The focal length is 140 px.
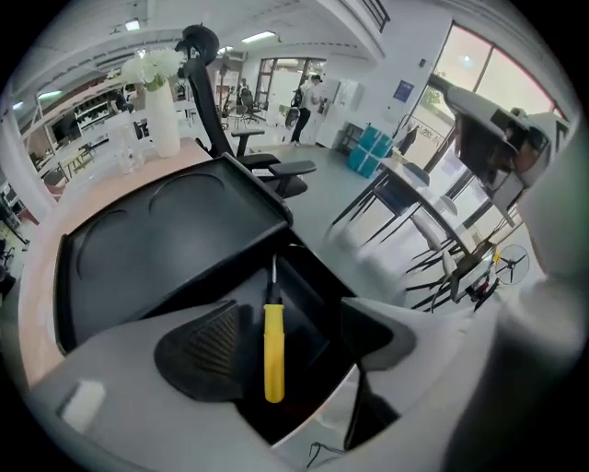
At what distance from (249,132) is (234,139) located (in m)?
2.72

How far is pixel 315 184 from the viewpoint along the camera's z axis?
73.73 inches

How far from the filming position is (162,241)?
0.09m

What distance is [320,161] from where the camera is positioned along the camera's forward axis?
2463 millimetres

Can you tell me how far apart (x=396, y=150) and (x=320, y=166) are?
2.14 meters

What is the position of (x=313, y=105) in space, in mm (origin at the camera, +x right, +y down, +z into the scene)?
(513, -2943, 2514)

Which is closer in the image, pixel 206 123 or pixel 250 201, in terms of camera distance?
pixel 250 201

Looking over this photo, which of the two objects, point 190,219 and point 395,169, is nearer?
point 190,219

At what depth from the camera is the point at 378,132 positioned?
1.94 meters

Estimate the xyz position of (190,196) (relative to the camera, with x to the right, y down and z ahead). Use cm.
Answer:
(-10.2, -3.7, 12.0)

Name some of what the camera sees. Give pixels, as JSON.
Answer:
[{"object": "thin metal shaft", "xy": [273, 268]}, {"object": "matte black box", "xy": [318, 300]}]

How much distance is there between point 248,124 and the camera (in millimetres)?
3762

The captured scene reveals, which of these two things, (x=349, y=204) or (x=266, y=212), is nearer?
(x=266, y=212)

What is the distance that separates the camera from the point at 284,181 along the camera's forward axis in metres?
0.62

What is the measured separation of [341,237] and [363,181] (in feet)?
5.51

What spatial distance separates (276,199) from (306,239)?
1169 mm

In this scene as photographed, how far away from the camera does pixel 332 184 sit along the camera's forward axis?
1995 millimetres

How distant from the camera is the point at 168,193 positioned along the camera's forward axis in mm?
118
